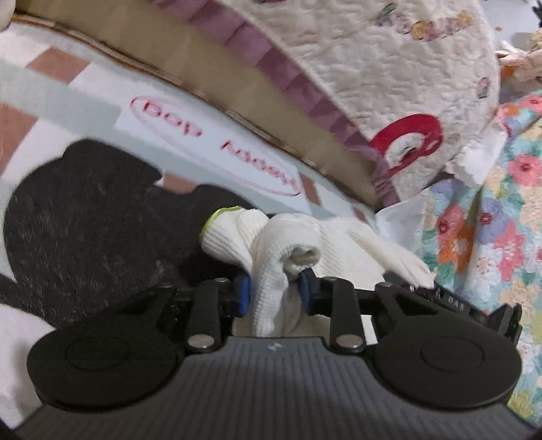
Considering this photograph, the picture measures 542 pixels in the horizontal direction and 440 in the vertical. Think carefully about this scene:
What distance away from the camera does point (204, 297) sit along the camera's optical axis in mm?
88

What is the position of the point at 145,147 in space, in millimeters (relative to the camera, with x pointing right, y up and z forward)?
(-120, 60, 213)

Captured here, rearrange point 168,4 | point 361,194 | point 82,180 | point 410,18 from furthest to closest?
1. point 361,194
2. point 410,18
3. point 168,4
4. point 82,180

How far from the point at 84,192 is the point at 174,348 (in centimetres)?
14.7

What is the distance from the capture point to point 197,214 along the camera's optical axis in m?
0.218

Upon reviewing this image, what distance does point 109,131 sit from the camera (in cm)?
18.8

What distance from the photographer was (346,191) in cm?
58.3

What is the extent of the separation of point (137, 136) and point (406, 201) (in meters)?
0.663

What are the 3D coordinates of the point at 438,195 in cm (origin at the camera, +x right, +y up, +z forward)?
(45.2, 4.2, 58.5)

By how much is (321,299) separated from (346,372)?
0.175ft

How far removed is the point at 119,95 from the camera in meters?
0.219

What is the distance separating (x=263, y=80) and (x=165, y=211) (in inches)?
10.50

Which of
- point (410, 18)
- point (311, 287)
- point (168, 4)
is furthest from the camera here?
point (410, 18)

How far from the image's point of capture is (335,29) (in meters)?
0.294

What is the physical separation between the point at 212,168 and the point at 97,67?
197 millimetres

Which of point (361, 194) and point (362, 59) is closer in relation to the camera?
point (362, 59)

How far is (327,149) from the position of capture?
491 mm

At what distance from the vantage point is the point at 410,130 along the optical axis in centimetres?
43.2

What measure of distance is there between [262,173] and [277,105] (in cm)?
13.3

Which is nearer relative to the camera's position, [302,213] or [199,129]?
[199,129]

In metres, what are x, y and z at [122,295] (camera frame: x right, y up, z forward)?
(-0.091, -0.051, 0.129)

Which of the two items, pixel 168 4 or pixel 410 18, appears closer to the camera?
pixel 168 4

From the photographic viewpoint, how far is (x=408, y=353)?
5.1 centimetres
